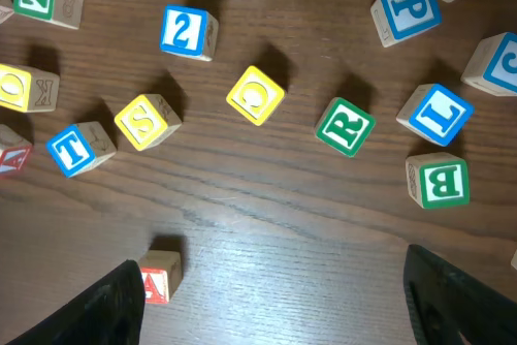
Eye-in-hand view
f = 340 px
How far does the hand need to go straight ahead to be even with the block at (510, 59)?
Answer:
The block at (510, 59): 13.7 centimetres.
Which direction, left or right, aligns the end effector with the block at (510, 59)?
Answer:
Hmm, right.
